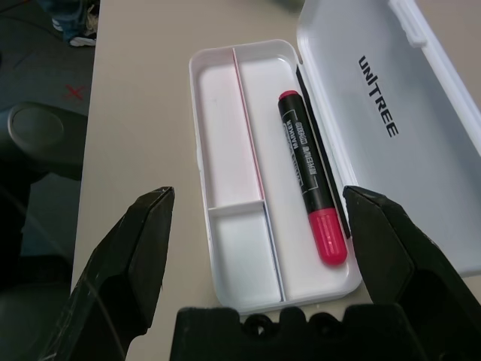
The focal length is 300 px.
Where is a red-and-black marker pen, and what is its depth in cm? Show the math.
Position in the image: (306, 159)
Opposite edges: (287, 91), (336, 265)
Apparent span = sqrt((336 - 287)**2 + (265 - 91)**2) = 181 px
Actual span ~ 12.4 cm
Depth = focal length * actual span / apparent span = 300 * 12.4 / 181 = 20.6 cm
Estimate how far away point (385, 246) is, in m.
0.09
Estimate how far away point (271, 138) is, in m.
0.21
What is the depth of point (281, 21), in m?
0.27
